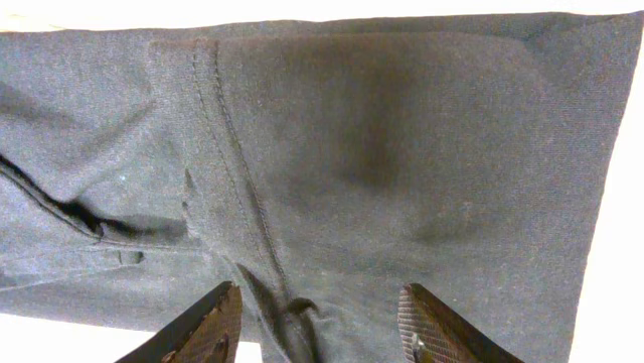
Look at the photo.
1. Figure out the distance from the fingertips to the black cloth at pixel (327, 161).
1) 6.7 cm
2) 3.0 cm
1) 6.7 cm
